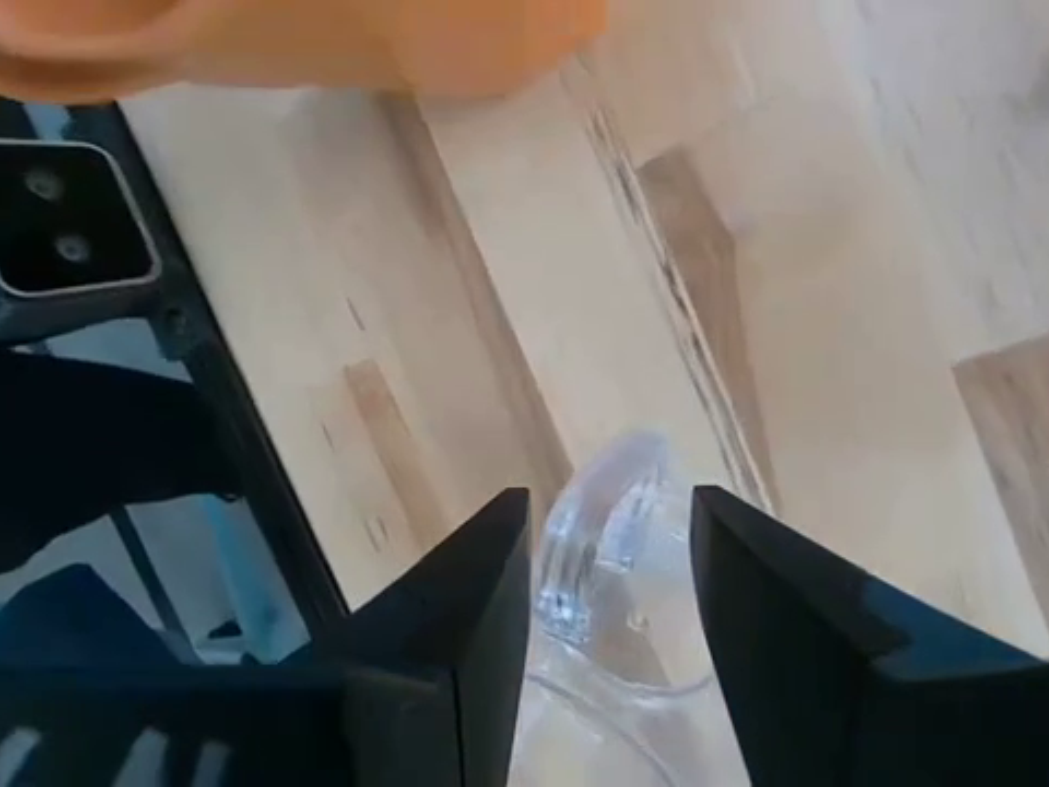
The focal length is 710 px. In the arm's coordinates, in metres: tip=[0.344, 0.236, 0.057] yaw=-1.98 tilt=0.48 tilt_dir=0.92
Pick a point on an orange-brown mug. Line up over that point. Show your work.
Orange-brown mug: at (46, 51)
Spot straight below the gripper: (718, 417)
Offset right in the picture ≈ -0.063 m
Offset up in the picture ≈ 0.064 m
Picture right, in the arm's axes = (cos(yaw), sin(yaw)) = (cos(-1.98), sin(-1.98)) = (-0.398, -0.917)
Picture up, in the arm's axes = (-sin(yaw), cos(yaw)) = (0.917, -0.398)
Move = offset right × picture right + offset up × picture up = -0.063 × (-0.398, -0.917) + 0.064 × (0.917, -0.398) = (0.084, 0.032) m
Target = tip + move = (0.344, 0.236) + (0.084, 0.032) = (0.428, 0.268) m
Distance to move = √(0.084² + 0.032²) = 0.090 m
Already lined up (within 0.02 m)? 0.090 ≥ 0.02, so no
